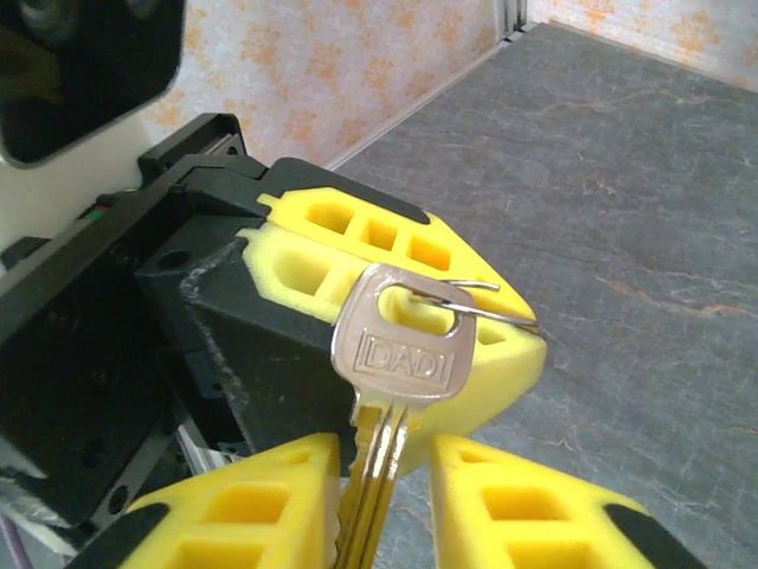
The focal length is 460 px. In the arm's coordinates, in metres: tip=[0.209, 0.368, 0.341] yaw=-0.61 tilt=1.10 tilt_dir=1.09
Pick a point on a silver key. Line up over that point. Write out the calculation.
Silver key: pixel (404, 344)
Spot straight below the gripper: (385, 454)
Gap right in the image ≈ 0.009 m
Gap up in the image ≈ 0.011 m
Image right, in the arm's axes = (cos(yaw), sin(yaw)) = (cos(-0.61), sin(-0.61)) = (0.820, -0.573)
Image up, in the arm's axes = (-sin(yaw), cos(yaw)) = (0.573, 0.820)
Move = gap right × image right + gap up × image up = 0.009 × (0.820, -0.573) + 0.011 × (0.573, 0.820) = (0.014, 0.004) m
Goal = tip + move = (0.209, 0.368) + (0.014, 0.004) = (0.223, 0.372) m
Distance to move = √(0.014² + 0.004²) = 0.015 m
Lined up already (within 0.02 m)? 0.015 < 0.02, so yes
